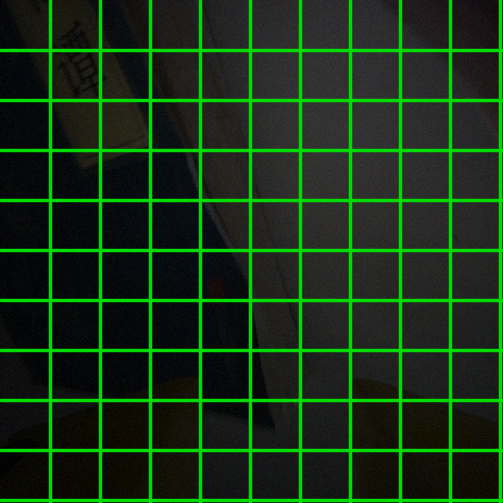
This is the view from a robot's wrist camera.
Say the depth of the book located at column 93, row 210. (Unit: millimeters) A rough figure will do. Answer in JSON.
{"answer_mm": 121}
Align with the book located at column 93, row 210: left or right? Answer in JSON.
{"answer": "left"}
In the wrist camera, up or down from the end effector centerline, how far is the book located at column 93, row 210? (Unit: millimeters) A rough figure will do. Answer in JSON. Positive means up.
{"up_mm": 29}
